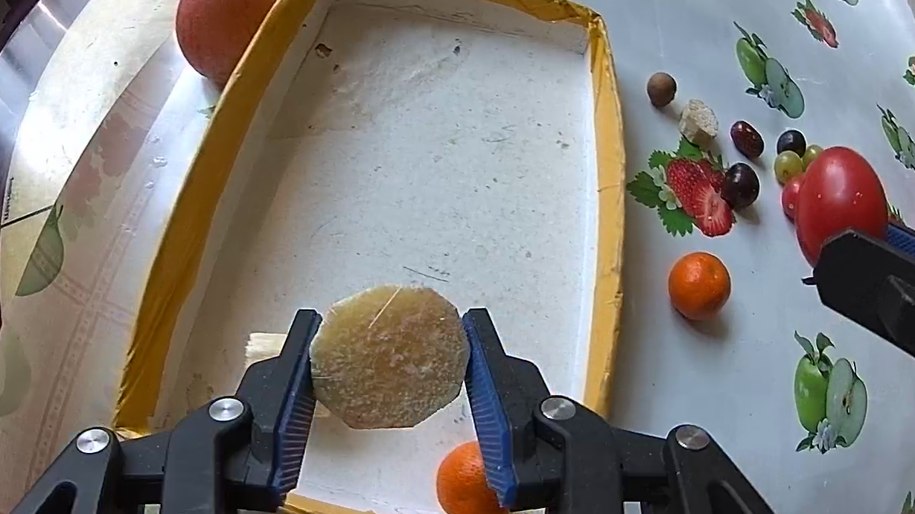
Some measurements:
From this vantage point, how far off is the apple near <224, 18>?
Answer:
22.9 cm
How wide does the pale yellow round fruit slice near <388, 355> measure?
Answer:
3.6 cm
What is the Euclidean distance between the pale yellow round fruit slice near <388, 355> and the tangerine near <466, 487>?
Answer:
9.0 cm
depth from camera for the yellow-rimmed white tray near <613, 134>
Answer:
21.6 cm
